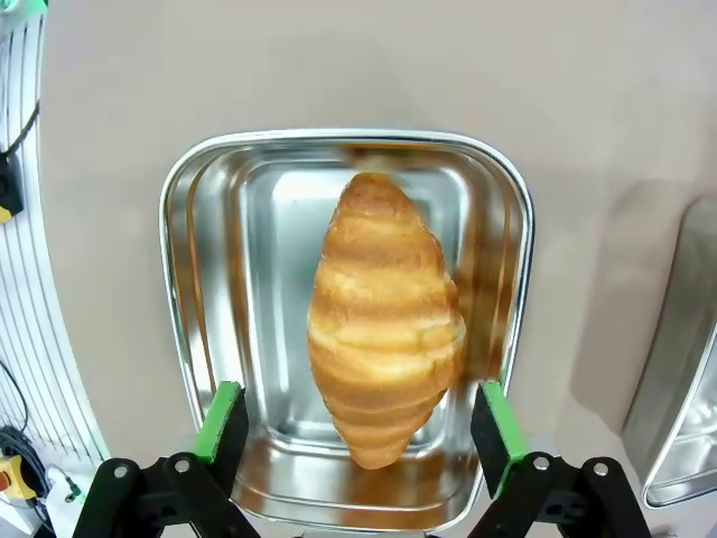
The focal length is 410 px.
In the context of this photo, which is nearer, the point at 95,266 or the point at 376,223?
the point at 376,223

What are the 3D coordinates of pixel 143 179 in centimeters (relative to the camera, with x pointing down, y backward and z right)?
(-5.0, -18.6, -11.2)

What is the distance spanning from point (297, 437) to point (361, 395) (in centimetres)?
8.6

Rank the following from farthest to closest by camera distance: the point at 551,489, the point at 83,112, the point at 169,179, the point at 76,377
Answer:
the point at 76,377 → the point at 83,112 → the point at 169,179 → the point at 551,489

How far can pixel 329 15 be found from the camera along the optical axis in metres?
0.15

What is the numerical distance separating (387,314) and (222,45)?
0.472ft

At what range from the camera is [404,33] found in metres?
0.15

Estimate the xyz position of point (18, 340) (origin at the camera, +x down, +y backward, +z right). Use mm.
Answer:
(89, -413, -472)

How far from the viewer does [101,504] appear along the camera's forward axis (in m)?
0.07

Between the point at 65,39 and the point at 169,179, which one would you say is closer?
the point at 169,179

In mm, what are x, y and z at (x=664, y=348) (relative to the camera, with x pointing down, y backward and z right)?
(39, -172, 165)

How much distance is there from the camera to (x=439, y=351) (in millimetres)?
152

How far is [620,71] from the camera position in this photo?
5.73 inches

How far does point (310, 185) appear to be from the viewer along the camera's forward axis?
17.6 cm

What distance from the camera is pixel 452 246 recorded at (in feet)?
0.58

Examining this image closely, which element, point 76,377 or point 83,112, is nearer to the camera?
point 83,112

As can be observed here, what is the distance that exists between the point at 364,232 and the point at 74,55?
0.20 meters

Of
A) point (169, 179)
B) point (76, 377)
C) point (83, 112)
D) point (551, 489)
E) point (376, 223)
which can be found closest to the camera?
point (551, 489)

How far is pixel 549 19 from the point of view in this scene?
0.14 metres

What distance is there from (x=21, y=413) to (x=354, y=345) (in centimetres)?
66.1

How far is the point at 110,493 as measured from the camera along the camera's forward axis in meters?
0.07

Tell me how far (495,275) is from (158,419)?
0.23 m

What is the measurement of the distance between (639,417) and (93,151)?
1.132 feet
